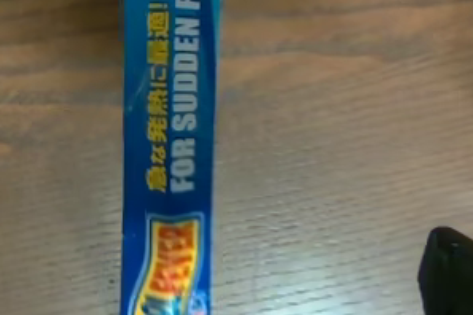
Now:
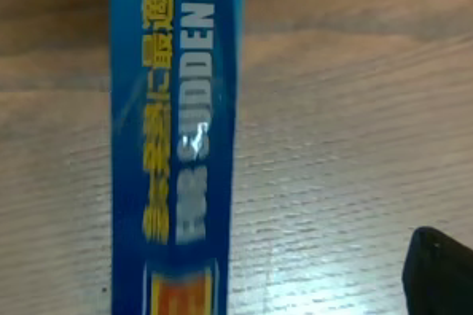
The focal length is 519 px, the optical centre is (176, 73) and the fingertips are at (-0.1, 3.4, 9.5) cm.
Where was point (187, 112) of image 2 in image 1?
[179, 96]
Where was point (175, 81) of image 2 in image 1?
[171, 74]
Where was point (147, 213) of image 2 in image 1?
[149, 170]
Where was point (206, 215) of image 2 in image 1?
[194, 174]
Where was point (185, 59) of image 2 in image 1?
[178, 58]
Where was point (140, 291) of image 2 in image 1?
[144, 235]
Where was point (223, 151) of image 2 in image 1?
[207, 126]
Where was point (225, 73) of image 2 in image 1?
[207, 69]
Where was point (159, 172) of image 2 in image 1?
[158, 141]
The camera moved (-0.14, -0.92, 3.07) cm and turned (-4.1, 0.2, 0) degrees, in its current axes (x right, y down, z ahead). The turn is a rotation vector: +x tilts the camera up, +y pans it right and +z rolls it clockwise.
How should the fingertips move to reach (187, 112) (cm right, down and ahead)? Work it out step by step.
Same point in image 1: (179, 96)
Lens distortion: small
Without the rotation = (179, 96) rotated by (4.1, -0.2, 0) degrees = (177, 59)
Disparity in y = 59 − 112 = -53 px
Pixels from centre = 59 − 73 = -14 px
Depth = (focal length × move down − pixels from centre × move ahead) / disparity = (519 × (-0.92) − (-14) × 3.07) / (-53) = (-477.48 − (-42.98)) / (-53) = -434.5 / (-53) = 8.2 cm
Right of the camera = (x − centre x) × depth / focal length = (187 − 176) × 8.2 / 519 = 0.2 cm
Down from the camera = (y − centre y) × depth / focal length = (112 − 73) × 8.2 / 519 = 0.6 cm
From the fingertips = (right, down, depth) − fingertips = (0.2, 0.6, 8.2) − (-0.1, 3.4, 9.5) = (0.3, -2.8, -1.3) cm
Between the fingers? no
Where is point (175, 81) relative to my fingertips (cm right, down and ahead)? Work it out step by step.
Same point in image 1: (171, 74)
Lens distortion: small
Without the rotation = (171, 74) rotated by (4.1, -0.2, 0) degrees = (169, 37)
Disparity in y = 37 − 81 = -44 px
Pixels from centre = 37 − 73 = -36 px
Depth = (focal length × move down − pixels from centre × move ahead) / disparity = (519 × (-0.92) − (-36) × 3.07) / (-44) = (-477.48 − (-110.52)) / (-44) = -366.96 / (-44) = 8.3 cm
Right of the camera = (x − centre x) × depth / focal length = (175 − 176) × 8.3 / 519 = 0.0 cm
Down from the camera = (y − centre y) × depth / focal length = (81 − 73) × 8.3 / 519 = 0.1 cm
From the fingertips = (right, down, depth) − fingertips = (0.0, 0.1, 8.3) − (-0.1, 3.4, 9.5) = (0.1, -3.3, -1.2) cm
Between the fingers? no
